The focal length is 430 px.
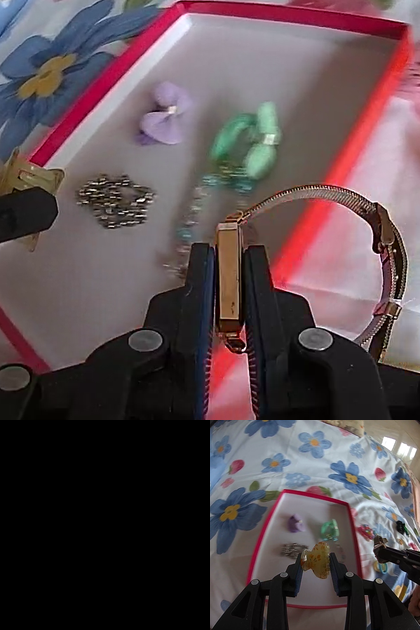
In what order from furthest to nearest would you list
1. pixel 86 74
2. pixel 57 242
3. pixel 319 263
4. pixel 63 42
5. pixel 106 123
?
1. pixel 63 42
2. pixel 86 74
3. pixel 106 123
4. pixel 57 242
5. pixel 319 263

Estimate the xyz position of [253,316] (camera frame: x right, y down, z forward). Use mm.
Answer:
(9, 24, 96)

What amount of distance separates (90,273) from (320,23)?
9.06 inches

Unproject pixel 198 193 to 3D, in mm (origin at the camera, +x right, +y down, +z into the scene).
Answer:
(-7, -10, 261)

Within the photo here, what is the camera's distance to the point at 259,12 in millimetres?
305

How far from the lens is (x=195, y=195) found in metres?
0.262

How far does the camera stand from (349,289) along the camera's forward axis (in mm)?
194

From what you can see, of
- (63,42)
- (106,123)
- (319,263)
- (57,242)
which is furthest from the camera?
(63,42)

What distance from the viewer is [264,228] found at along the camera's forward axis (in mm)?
223

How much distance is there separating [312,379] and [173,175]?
0.700ft

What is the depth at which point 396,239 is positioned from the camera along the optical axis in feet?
0.400

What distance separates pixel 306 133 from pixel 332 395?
0.203m

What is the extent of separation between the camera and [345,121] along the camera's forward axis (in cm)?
24.3

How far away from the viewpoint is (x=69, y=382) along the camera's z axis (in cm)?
7.7

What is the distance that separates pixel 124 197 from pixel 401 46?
19.9cm

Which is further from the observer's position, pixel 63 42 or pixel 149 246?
pixel 63 42

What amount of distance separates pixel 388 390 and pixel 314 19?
26.8cm

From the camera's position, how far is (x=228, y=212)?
0.244 m

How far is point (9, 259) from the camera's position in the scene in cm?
29.6

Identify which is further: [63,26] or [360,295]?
[63,26]

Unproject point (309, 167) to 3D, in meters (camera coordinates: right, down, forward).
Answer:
(0.056, -0.023, 0.238)

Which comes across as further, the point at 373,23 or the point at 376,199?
the point at 373,23
